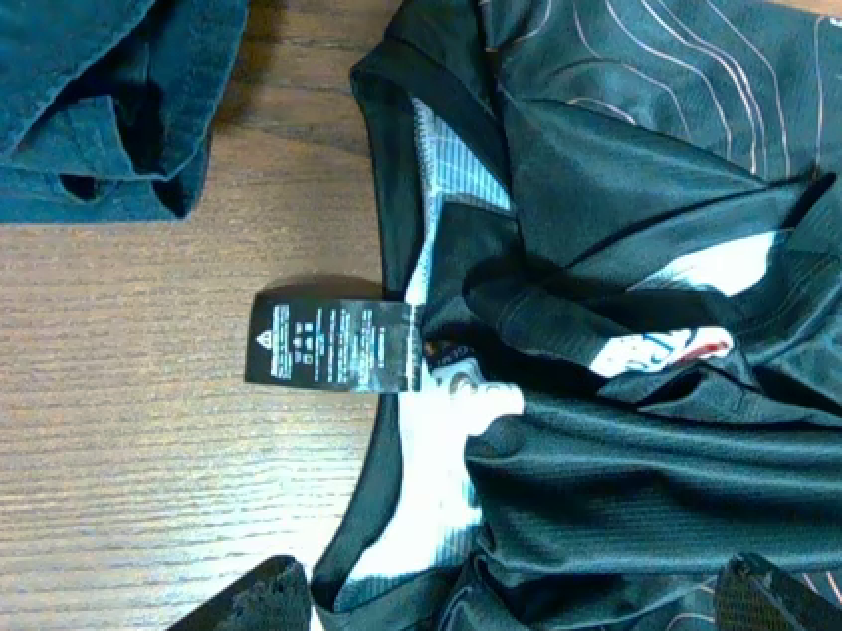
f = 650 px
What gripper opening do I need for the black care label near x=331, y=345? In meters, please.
Roughly 0.029 meters.
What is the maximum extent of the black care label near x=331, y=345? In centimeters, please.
Roughly 5.5 centimeters.
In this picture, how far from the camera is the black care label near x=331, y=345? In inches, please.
Roughly 8.1 inches.
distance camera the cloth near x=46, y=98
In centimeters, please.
Roughly 13.7 centimeters.
